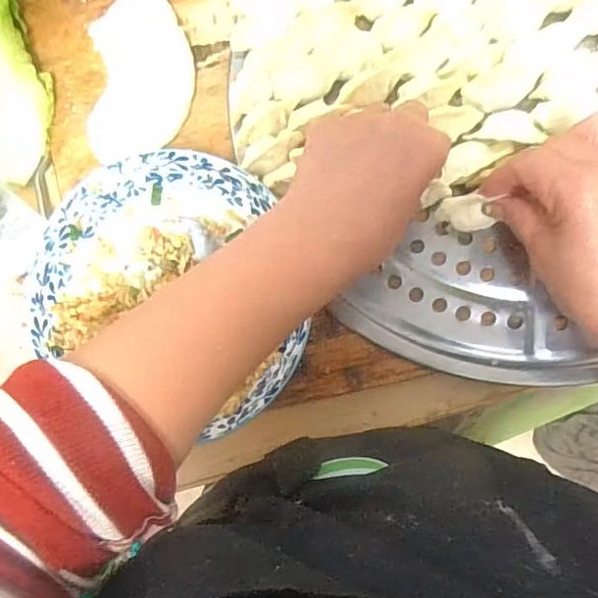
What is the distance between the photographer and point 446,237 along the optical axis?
0.41 meters

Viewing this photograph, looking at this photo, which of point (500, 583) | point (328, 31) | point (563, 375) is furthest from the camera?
point (328, 31)

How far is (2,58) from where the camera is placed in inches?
16.91

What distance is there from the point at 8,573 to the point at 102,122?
353 mm

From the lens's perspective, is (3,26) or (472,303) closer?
(472,303)

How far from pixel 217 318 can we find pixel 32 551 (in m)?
0.12

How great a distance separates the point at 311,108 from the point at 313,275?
0.596 feet

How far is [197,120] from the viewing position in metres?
0.45

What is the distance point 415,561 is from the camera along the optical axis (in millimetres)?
180

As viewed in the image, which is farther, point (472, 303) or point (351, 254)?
point (472, 303)

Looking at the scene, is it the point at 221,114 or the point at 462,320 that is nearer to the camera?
the point at 462,320

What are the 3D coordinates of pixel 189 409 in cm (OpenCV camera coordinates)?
(-4.8, 5.0, 23.4)

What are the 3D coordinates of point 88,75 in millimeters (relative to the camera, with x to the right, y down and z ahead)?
(-164, -165, 462)

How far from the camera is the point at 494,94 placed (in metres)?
0.41

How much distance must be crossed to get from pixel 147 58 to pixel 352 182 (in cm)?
22.6

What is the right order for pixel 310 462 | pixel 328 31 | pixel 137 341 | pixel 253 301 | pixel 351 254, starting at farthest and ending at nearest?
pixel 328 31 > pixel 310 462 > pixel 351 254 > pixel 253 301 > pixel 137 341

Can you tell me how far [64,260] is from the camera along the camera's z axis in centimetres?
41.4

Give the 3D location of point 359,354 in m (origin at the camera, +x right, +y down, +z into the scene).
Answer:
(0.043, 0.044, 0.401)

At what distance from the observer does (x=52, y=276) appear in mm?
409

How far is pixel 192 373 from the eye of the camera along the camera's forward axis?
237 millimetres

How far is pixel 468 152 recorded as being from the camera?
1.313 feet

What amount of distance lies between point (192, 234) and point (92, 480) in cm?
24.1

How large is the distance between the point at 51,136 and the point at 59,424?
0.32 m
